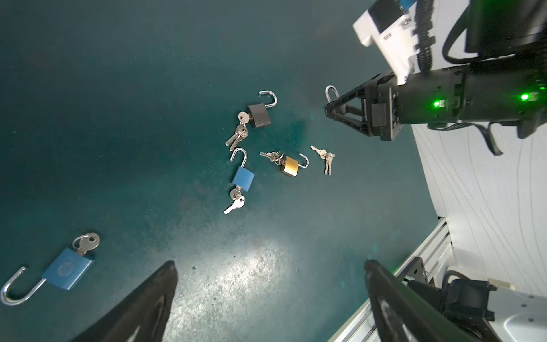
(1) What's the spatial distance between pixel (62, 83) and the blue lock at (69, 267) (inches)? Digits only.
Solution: 6.3
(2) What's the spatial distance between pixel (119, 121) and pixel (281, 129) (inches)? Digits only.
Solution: 8.3
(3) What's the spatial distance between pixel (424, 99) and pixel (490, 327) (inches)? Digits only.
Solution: 12.8
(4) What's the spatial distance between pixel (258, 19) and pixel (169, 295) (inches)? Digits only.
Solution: 14.6
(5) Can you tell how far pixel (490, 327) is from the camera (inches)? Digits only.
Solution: 10.8
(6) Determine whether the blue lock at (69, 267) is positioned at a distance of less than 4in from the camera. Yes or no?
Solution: No.
